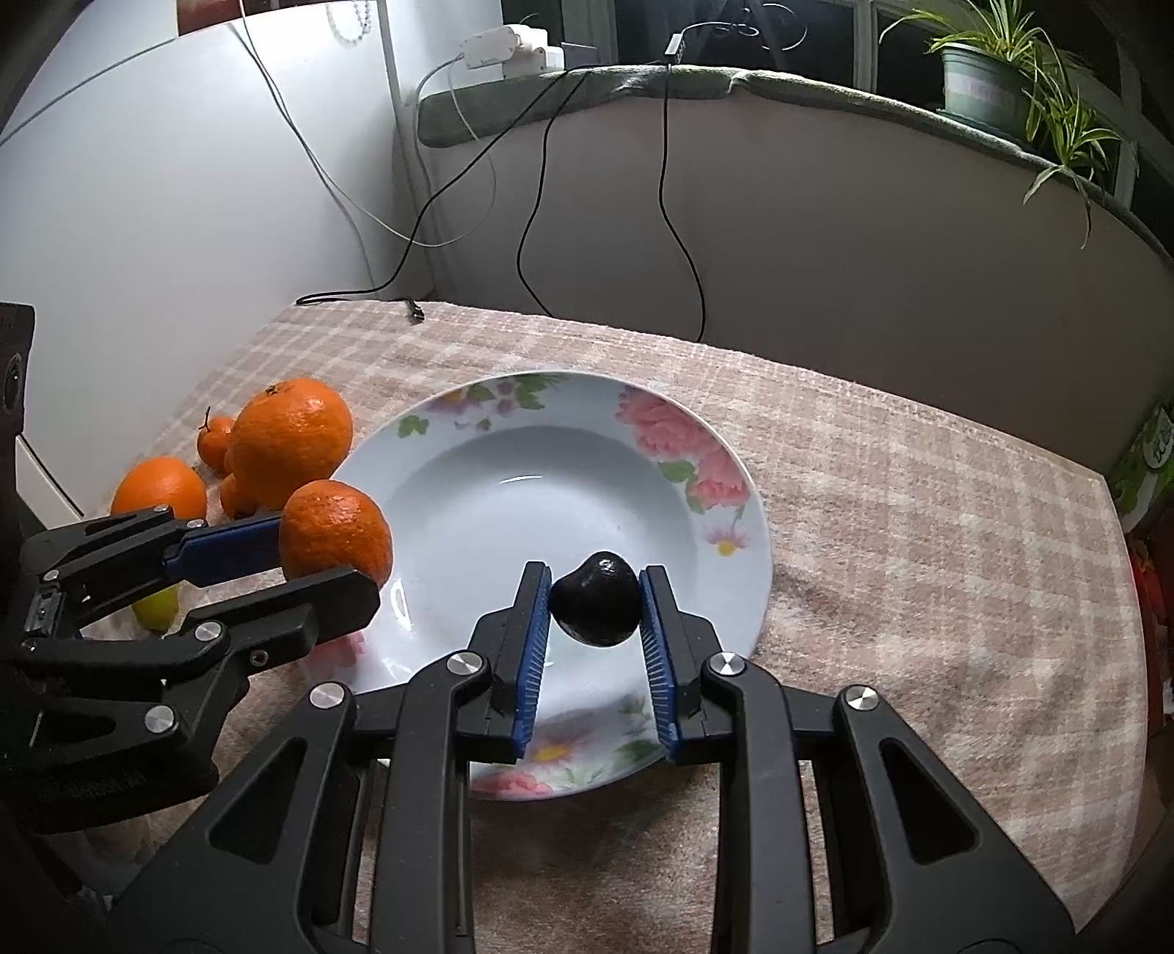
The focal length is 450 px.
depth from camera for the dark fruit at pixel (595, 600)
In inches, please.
Somewhere near 4.3 inches.
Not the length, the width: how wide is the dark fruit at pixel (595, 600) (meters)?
About 0.024 meters, judging by the image.
